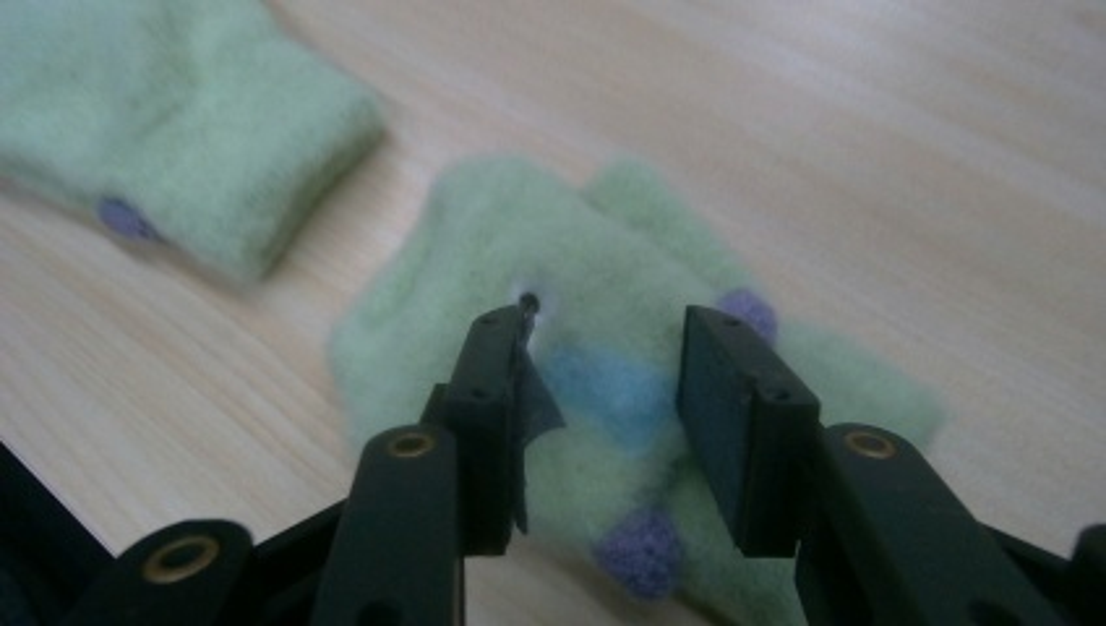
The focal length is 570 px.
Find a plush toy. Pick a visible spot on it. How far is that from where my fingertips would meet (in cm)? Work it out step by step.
Where the fingertips would meet: at (596, 346), depth ≈ 11.2 cm
Plush toy: at (530, 217), depth ≈ 10.8 cm
Forward = object depth - fingertip depth = 10.8 - 11.2 = -0.4 cm
Right of the fingertips ≈ -1.3 cm
Down from the fingertips ≈ -2.5 cm
Distance = √(forward² + right² + down²) = √((-0.4)² + (-1.3)² + (-2.5)²) = 2.8 cm
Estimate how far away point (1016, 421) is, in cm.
11.8
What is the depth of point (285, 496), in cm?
12.5
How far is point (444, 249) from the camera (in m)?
0.118
